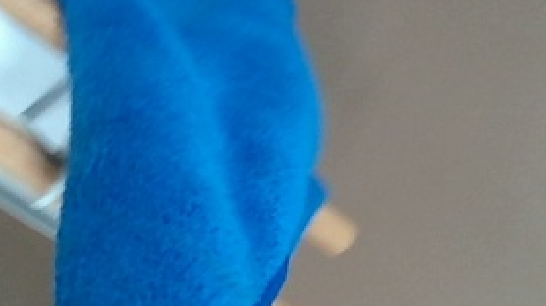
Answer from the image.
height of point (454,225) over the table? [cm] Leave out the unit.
0.0

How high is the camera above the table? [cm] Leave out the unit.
36.3

